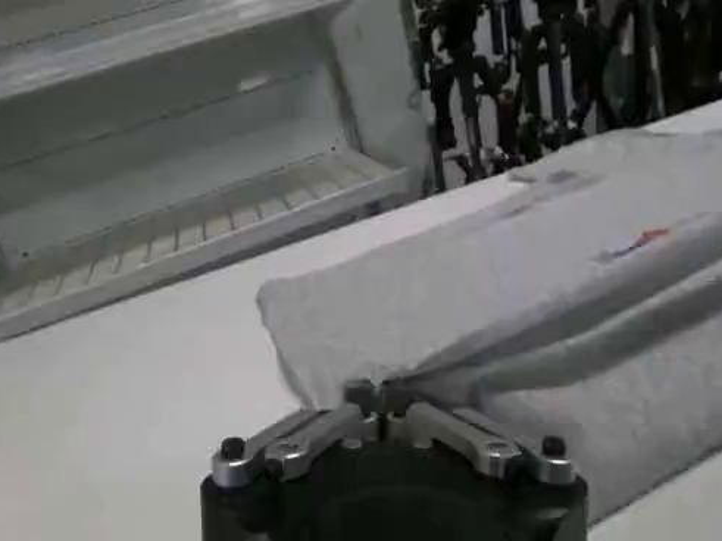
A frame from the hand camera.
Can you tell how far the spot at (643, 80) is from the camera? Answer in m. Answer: 1.289 metres
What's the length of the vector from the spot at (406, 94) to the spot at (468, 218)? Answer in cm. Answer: 43.8 centimetres
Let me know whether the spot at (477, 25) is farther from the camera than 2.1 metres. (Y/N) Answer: N
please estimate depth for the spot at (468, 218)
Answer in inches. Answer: 21.2 inches
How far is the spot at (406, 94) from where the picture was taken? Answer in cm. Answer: 88.7 centimetres
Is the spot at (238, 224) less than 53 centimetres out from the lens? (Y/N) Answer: N
